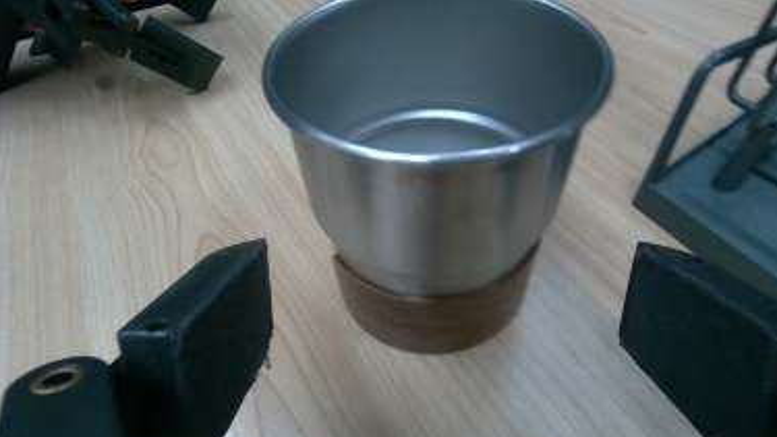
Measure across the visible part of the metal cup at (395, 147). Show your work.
True size ≈ 5.6 cm
Endpoints: (295, 147), (574, 147)
Size in the image = 574 − 295 = 279 px
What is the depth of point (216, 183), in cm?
20.3
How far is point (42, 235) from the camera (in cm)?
18.7
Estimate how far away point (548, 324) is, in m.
0.15
